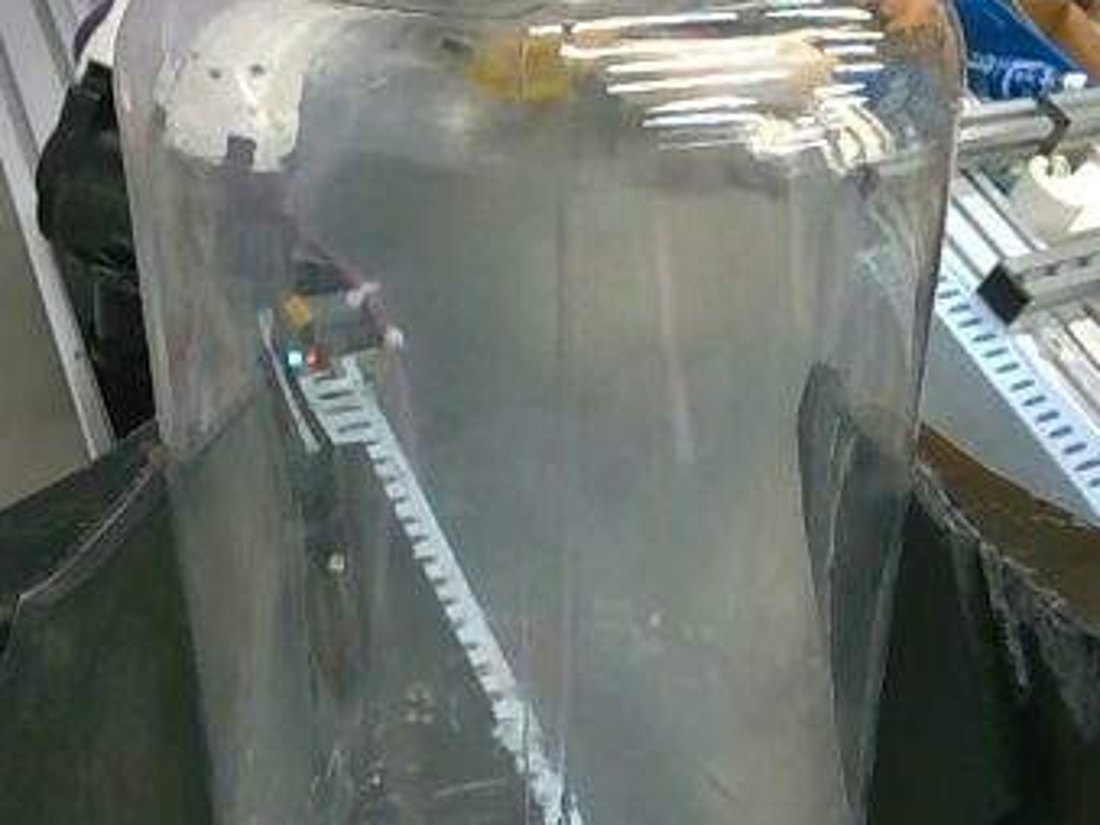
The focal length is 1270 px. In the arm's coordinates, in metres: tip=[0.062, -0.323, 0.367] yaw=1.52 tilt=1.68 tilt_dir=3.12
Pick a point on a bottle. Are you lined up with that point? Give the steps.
Bottle: pixel (546, 358)
Where the gripper would land if it went straight down: (540, 396)
Offset right in the picture: about -0.012 m
Offset up in the picture: about -0.042 m (measured parallel to the ground, though from here the point appears above the landing spot)
Picture right, in the arm's axes = (cos(yaw), sin(yaw)) = (cos(1.52), sin(1.52)) = (0.051, 0.999)
Picture up, in the arm's axes = (-sin(yaw), cos(yaw)) = (-0.999, 0.051)
Move = offset right * picture right + offset up * picture up = -0.012 * (0.051, 0.999) + (-0.042) * (-0.999, 0.051) = (0.041, -0.014) m
Target = tip + move = (0.062, -0.323) + (0.041, -0.014) = (0.103, -0.337) m
Length of the move = sqrt(0.041^2 + (-0.014)^2) = 0.043 m
Lined up (within 0.02 m)? 0.043 >= 0.02, so no
